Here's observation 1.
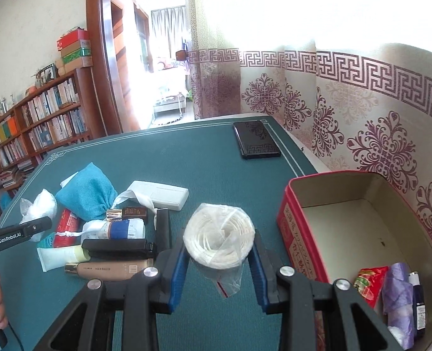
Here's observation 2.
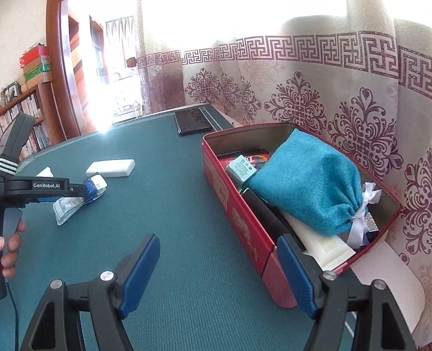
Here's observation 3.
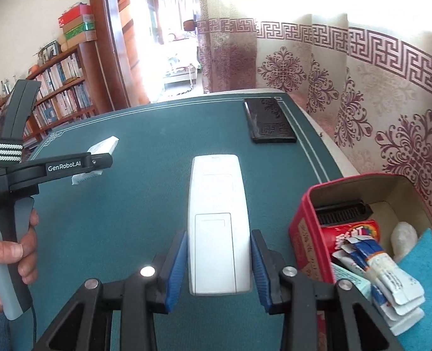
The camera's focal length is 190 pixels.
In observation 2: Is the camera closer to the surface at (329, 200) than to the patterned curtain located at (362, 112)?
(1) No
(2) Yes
2
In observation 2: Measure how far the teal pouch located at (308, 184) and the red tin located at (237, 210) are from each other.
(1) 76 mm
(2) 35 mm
1
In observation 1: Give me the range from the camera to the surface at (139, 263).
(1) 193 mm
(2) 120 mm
1
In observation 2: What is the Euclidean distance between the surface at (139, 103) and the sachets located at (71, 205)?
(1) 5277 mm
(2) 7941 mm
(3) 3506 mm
3
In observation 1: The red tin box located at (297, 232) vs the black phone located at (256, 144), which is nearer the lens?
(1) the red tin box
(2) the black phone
1
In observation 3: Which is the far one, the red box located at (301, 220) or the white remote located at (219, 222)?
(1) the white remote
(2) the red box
2
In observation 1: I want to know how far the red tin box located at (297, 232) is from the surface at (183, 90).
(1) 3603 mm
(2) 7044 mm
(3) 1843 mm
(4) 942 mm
1
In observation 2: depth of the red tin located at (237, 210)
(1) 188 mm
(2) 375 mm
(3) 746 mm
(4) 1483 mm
1
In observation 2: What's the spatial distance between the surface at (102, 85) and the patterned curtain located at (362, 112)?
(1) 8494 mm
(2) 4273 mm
2
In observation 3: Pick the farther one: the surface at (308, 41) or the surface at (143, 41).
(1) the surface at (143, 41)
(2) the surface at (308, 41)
1
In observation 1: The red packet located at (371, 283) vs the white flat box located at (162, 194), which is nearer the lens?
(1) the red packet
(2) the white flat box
1
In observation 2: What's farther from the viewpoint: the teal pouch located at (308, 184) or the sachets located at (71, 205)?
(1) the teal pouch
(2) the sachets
2
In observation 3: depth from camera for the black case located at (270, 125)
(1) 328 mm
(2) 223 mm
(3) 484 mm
1
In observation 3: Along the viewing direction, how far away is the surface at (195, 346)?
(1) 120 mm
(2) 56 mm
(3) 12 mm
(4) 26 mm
1
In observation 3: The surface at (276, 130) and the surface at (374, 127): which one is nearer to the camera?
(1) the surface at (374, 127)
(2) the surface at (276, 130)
1
